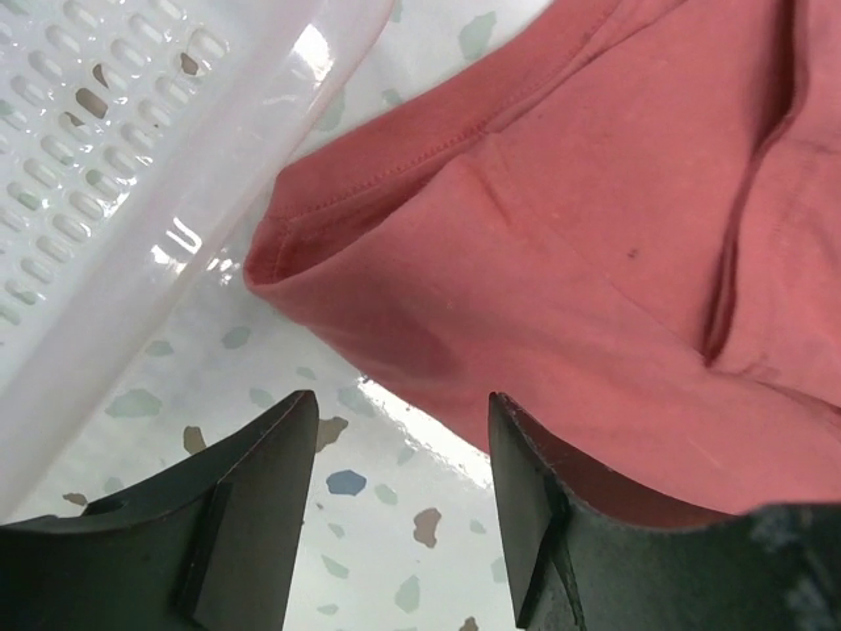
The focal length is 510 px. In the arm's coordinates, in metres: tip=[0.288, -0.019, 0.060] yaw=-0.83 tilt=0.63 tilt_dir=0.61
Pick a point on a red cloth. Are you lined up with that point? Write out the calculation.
Red cloth: at (588, 230)
Where the gripper would land if it went straight down: (394, 361)
Gap right in the picture: about 0.073 m
Gap up in the picture: about 0.047 m
Picture right, in the arm's axes = (cos(yaw), sin(yaw)) = (cos(-0.83), sin(-0.83)) = (0.675, -0.738)
Picture up, in the arm's axes = (-sin(yaw), cos(yaw)) = (0.738, 0.675)
Move = gap right * picture right + gap up * picture up = 0.073 * (0.675, -0.738) + 0.047 * (0.738, 0.675) = (0.084, -0.022) m
Target = tip + move = (0.288, -0.019) + (0.084, -0.022) = (0.372, -0.041) m
Distance to move = sqrt(0.084^2 + (-0.022)^2) = 0.087 m
Lined up (within 0.02 m)? 0.087 >= 0.02, so no
